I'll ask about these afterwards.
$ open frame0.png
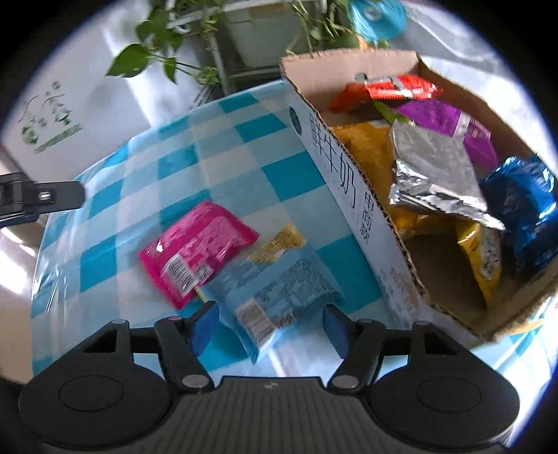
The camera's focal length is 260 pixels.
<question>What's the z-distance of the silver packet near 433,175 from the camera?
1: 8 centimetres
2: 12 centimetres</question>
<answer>2: 12 centimetres</answer>
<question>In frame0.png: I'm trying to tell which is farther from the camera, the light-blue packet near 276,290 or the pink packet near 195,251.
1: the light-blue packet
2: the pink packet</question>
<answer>2: the pink packet</answer>
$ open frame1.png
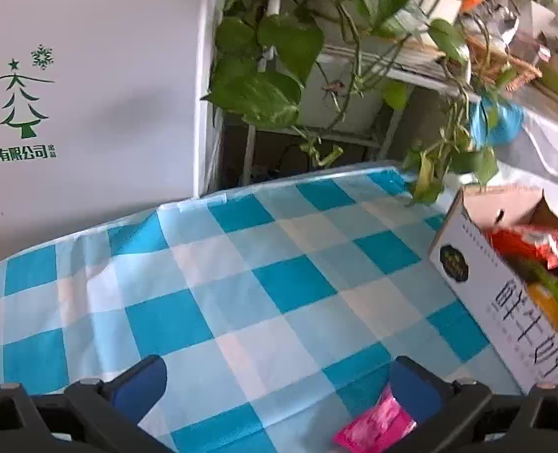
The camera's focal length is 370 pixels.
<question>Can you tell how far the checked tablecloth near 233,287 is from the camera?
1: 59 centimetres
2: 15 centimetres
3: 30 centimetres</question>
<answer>3: 30 centimetres</answer>
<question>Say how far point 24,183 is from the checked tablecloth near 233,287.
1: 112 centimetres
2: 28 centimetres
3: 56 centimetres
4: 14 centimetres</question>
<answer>2: 28 centimetres</answer>
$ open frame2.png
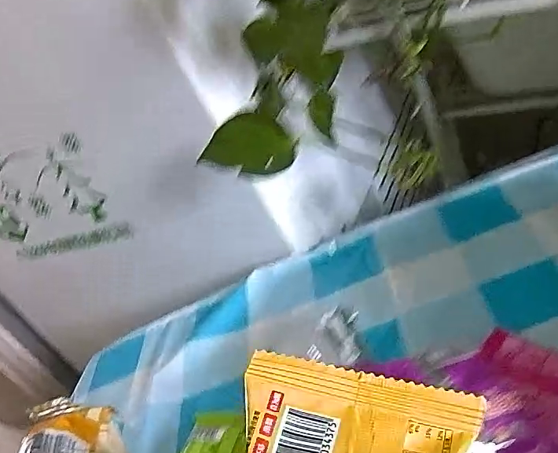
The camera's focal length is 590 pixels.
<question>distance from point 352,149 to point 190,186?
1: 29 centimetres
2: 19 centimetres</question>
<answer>2: 19 centimetres</answer>
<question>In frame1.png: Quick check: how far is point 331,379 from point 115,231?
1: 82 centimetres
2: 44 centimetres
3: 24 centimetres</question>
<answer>3: 24 centimetres</answer>
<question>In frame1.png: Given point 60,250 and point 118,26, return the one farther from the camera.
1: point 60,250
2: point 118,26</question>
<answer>1: point 60,250</answer>
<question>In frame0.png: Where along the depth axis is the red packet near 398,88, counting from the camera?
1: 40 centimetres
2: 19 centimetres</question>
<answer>2: 19 centimetres</answer>
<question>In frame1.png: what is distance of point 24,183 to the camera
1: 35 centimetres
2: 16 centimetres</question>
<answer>1: 35 centimetres</answer>
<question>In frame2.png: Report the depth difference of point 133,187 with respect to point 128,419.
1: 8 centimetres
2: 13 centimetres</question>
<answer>1: 8 centimetres</answer>
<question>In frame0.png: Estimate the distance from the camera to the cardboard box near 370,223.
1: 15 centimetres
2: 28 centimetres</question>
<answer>1: 15 centimetres</answer>
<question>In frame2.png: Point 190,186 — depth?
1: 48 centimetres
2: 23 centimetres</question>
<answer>1: 48 centimetres</answer>
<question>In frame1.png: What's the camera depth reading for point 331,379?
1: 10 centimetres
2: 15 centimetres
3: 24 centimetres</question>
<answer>3: 24 centimetres</answer>
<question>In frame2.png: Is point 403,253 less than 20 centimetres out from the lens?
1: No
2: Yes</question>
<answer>1: No</answer>
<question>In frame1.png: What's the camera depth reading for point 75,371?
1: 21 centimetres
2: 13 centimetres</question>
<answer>1: 21 centimetres</answer>
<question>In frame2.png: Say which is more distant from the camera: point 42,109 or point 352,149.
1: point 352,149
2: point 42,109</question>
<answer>1: point 352,149</answer>
